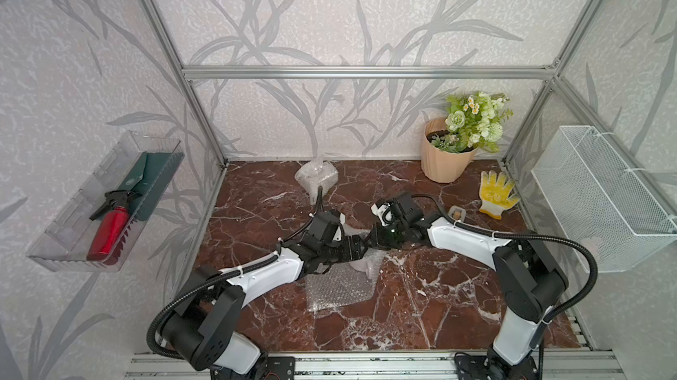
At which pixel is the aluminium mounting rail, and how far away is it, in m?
(415, 374), 0.765 m
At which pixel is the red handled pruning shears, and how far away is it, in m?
(112, 217), 0.621 m
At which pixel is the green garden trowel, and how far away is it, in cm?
(151, 175), 74.0 cm
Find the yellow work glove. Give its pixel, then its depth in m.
(494, 194), 1.114 m
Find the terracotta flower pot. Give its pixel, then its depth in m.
(434, 159), 1.051 m
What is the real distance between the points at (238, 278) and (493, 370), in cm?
58.7
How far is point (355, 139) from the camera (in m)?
1.198
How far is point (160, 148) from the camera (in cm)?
89.4
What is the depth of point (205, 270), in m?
0.475
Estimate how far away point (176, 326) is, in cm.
45.0
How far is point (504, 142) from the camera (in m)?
1.208
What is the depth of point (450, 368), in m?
0.783
